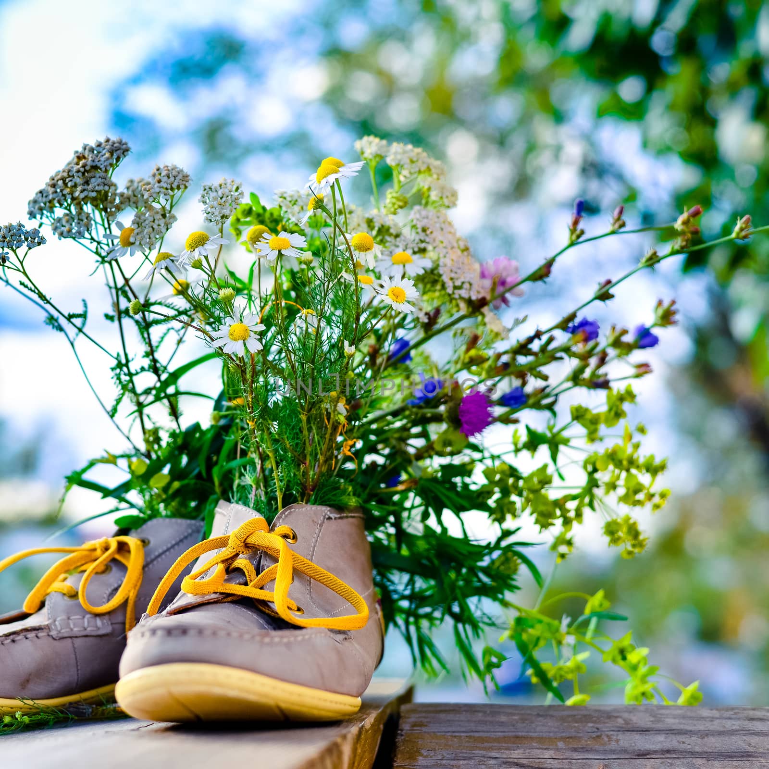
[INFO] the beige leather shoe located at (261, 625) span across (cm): 7.9
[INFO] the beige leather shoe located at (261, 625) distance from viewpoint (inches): 13.1
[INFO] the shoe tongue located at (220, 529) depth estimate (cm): 38.4
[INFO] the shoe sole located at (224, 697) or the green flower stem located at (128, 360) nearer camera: shoe sole
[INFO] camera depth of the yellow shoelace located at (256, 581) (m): 0.346
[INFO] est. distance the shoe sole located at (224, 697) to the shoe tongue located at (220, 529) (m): 0.095
